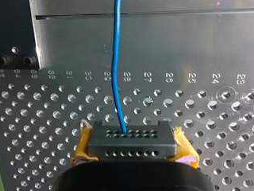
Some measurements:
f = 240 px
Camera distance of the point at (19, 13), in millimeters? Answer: 229mm, roughly.
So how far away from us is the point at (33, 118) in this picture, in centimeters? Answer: I'd estimate 27.0cm.
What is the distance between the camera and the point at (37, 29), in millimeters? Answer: It's about 234mm away.
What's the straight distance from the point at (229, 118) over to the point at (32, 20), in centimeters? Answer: I get 20.5cm.
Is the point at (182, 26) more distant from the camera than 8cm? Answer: yes
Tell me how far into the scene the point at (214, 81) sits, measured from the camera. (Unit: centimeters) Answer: 21.1cm, roughly.
